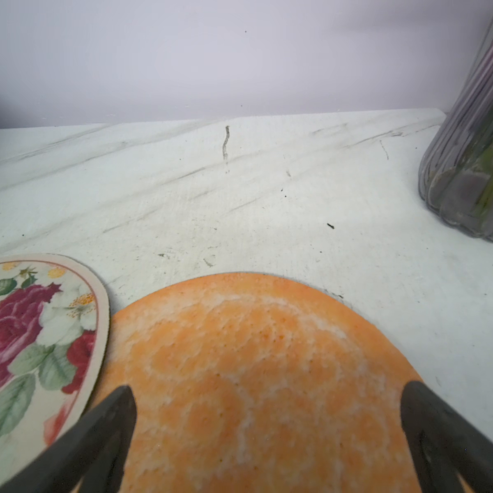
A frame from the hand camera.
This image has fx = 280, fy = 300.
Estimate the left/right move needed to align the gripper with the orange coaster located at [260, 342].
Answer: Left by 4 millimeters.
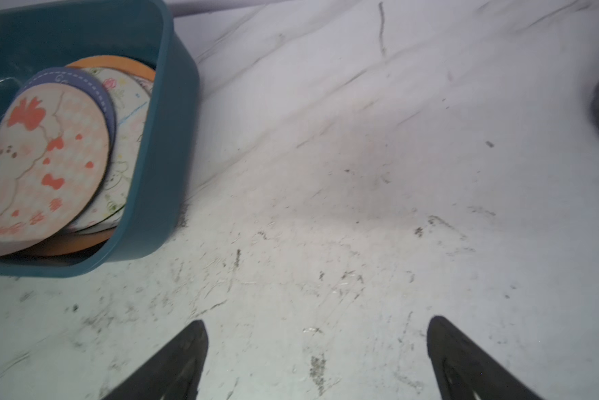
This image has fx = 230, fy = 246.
Estimate the left/right move needed to align the gripper with the cartoon bunny located at [46, 152].
A: right by 282 millimeters
B: left by 282 millimeters
Answer: B
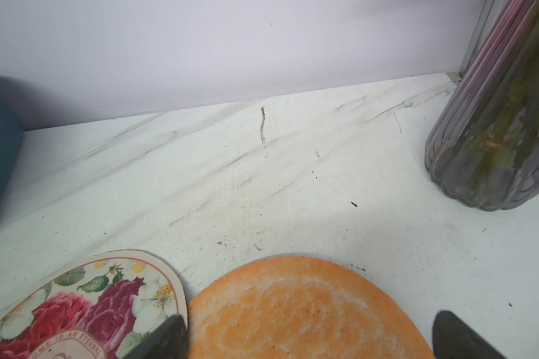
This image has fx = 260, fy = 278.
Estimate the left/right move needed to align the gripper with the rose-printed coaster located at [65, 337].
A: right by 191 millimeters
B: left by 191 millimeters
Answer: B
